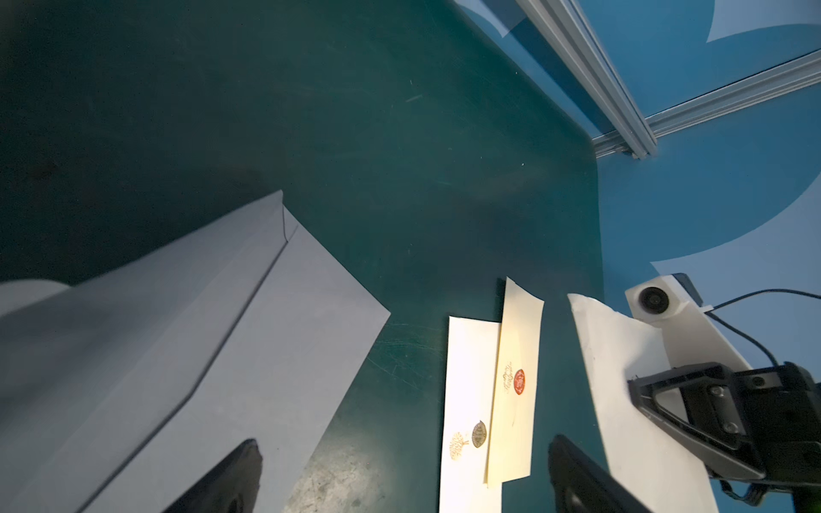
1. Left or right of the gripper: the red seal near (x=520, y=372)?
right
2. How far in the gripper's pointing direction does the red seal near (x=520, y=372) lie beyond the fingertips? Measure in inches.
about 8.3 in
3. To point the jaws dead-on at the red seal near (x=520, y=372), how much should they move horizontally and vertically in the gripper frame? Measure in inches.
5.7 in to the right, 7.1 in down
